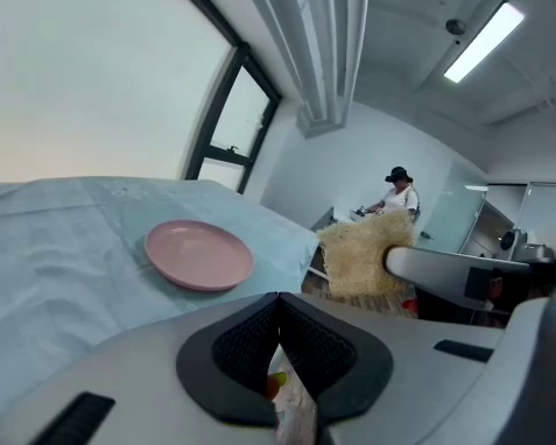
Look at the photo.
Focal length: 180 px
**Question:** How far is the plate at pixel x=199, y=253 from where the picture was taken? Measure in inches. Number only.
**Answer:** 16.2

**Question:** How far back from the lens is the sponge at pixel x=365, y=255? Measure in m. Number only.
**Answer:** 0.138

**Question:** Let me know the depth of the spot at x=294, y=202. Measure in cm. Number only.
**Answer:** 293.3

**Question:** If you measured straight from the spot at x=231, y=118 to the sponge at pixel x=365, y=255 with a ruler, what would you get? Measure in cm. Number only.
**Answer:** 165.5

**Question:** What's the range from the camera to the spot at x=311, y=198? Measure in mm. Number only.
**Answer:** 2847

